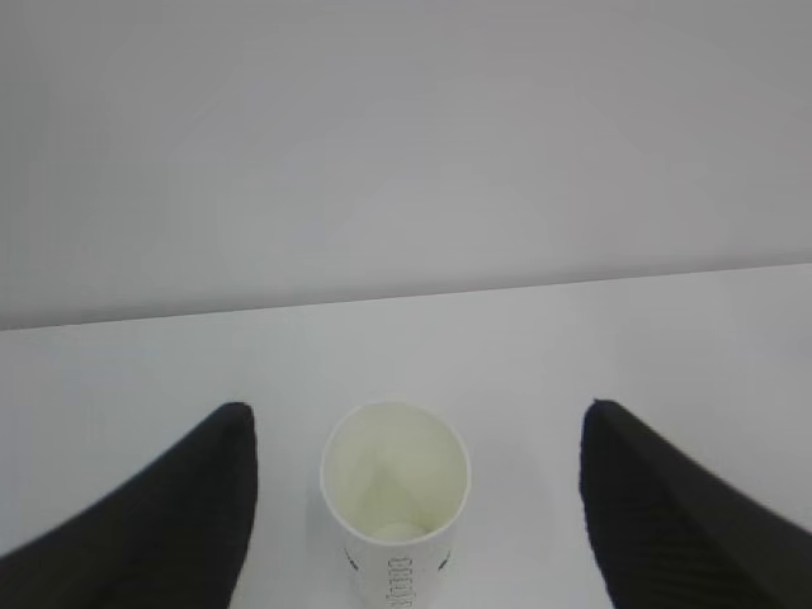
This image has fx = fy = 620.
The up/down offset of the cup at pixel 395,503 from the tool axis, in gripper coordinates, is 0.219 m down.
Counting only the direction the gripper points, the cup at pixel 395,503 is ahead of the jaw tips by 0.242 m.
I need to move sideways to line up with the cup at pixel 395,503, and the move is 0.011 m left.
